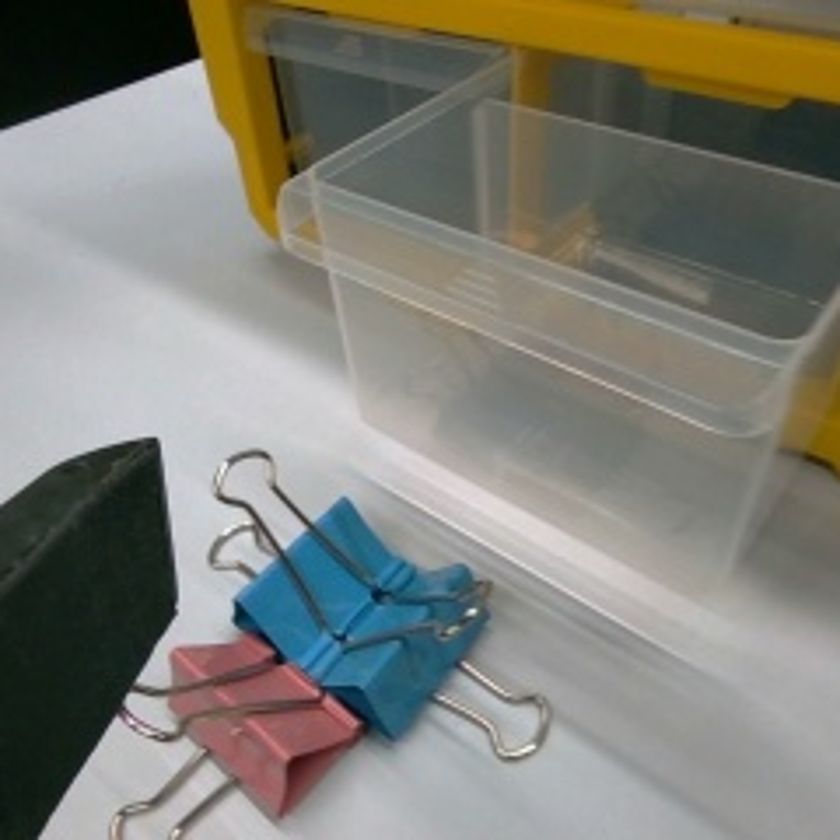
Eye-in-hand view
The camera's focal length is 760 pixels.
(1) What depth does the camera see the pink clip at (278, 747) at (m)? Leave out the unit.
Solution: 0.161
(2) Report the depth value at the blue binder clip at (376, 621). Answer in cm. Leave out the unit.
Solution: 19.7
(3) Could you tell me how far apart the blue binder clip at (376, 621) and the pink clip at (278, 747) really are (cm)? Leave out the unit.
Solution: 4.3
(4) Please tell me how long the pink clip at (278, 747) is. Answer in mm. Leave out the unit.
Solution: 42
